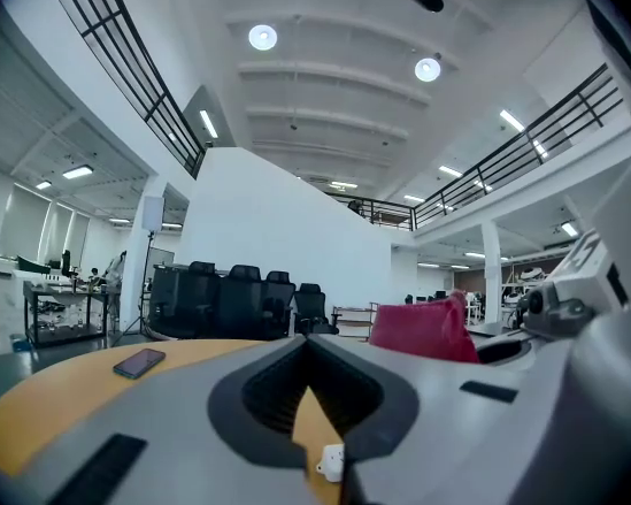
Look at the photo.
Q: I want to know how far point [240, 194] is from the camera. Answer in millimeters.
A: about 3111 millimeters
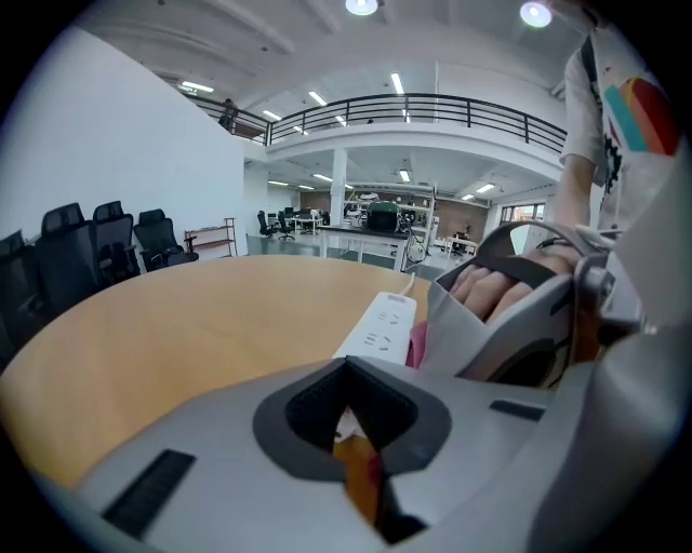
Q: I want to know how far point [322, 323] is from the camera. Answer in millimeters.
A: about 209 millimeters
